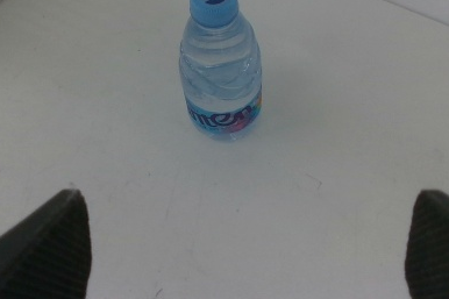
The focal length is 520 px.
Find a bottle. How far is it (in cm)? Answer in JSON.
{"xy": [221, 54], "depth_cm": 35.3}
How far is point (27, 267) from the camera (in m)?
0.09
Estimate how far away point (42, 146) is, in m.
0.46
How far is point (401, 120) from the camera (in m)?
0.46
